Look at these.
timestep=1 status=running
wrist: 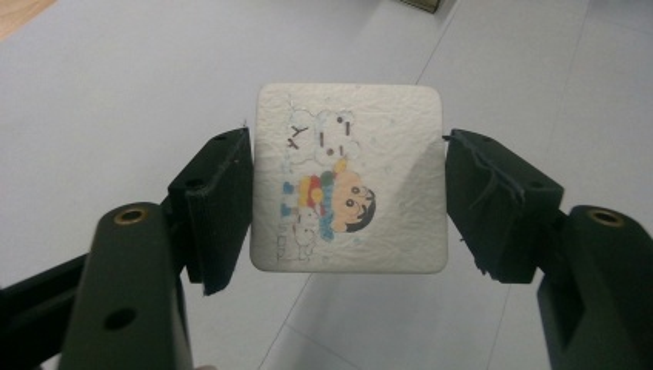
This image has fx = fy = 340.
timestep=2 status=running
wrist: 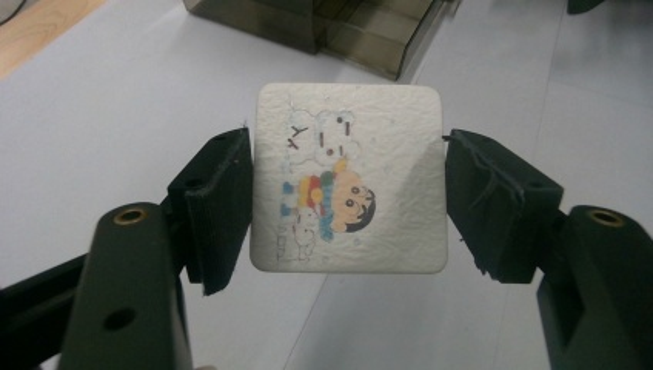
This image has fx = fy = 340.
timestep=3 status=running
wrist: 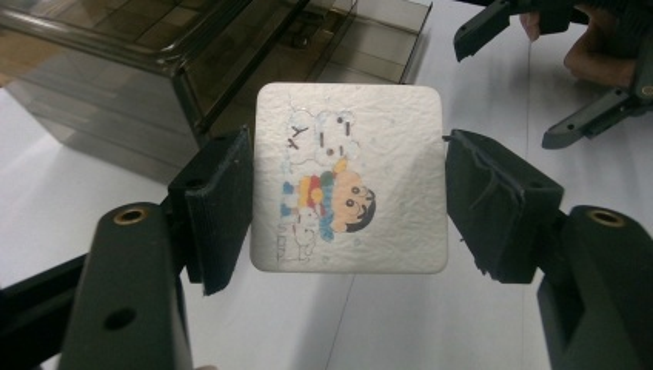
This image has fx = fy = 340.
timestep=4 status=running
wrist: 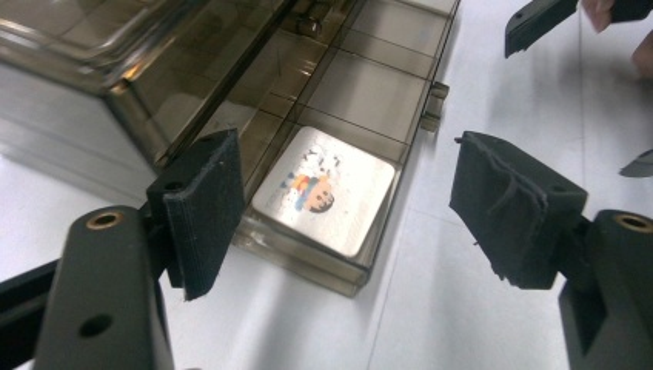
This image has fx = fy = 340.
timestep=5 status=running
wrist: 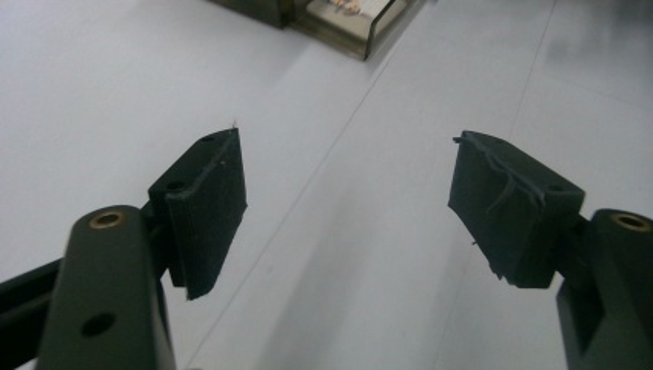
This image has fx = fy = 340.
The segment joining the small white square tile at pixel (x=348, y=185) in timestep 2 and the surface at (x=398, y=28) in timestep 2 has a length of 23.8cm.
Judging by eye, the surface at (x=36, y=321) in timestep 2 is 6.3cm from the camera.
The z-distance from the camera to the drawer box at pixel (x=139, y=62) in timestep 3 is 12.4cm.
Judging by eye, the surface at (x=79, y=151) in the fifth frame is 19.7cm from the camera.
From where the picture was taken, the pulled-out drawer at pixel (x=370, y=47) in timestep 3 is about 30.0cm away.
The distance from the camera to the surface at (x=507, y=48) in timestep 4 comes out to 18.5cm.
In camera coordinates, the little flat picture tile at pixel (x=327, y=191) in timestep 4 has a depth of 16.9cm.
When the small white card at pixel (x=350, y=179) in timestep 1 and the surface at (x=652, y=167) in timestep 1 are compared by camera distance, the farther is the surface at (x=652, y=167) in timestep 1.
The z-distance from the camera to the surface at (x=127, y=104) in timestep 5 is 21.6cm.
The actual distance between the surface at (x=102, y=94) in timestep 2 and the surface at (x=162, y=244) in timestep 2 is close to 25.3cm.
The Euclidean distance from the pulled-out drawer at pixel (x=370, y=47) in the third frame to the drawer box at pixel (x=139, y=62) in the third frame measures 22.1cm.
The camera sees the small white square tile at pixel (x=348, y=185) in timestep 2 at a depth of 9.8cm.
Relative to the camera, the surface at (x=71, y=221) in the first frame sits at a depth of 19.0cm.
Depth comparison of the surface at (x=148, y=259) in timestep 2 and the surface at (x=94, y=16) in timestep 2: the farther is the surface at (x=94, y=16) in timestep 2.
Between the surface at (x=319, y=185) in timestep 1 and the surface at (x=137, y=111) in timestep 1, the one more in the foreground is the surface at (x=319, y=185) in timestep 1.
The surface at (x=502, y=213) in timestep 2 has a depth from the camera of 7.9cm.
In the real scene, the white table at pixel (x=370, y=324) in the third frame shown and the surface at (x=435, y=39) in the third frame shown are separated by 26.5cm, point to point.
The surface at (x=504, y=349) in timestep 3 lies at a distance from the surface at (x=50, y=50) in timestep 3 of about 25.3cm.
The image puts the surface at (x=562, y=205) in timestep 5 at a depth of 7.2cm.
